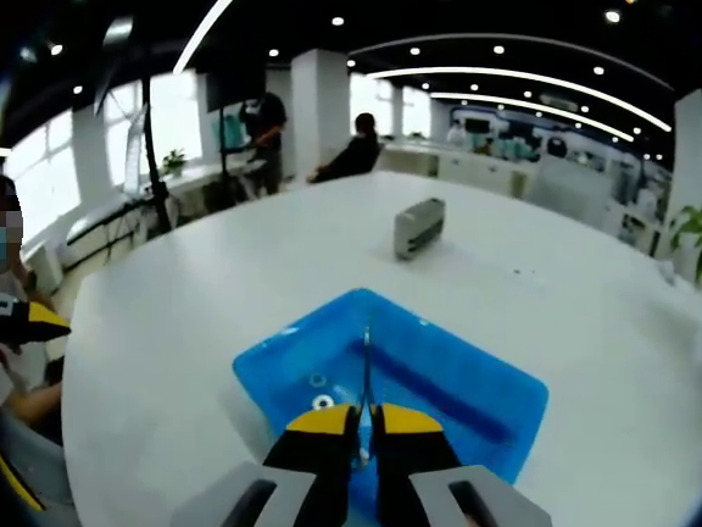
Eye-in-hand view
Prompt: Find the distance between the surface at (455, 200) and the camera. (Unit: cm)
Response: 66.5

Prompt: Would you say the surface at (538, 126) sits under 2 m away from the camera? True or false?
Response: false

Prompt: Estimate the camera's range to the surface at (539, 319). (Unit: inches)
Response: 9.4

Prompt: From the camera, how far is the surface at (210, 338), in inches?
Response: 9.3

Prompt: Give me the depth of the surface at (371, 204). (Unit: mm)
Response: 614

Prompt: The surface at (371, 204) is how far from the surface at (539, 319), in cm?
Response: 46.1

